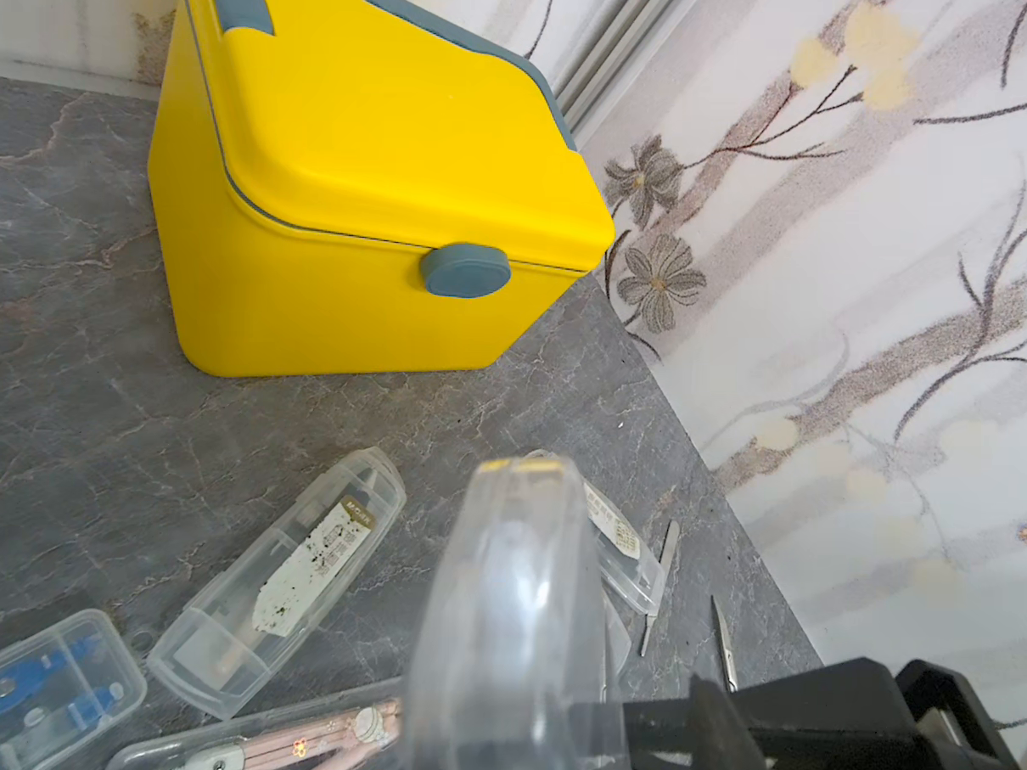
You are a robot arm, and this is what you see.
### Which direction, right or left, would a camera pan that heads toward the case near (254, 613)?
left

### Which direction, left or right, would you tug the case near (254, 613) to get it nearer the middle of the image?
right

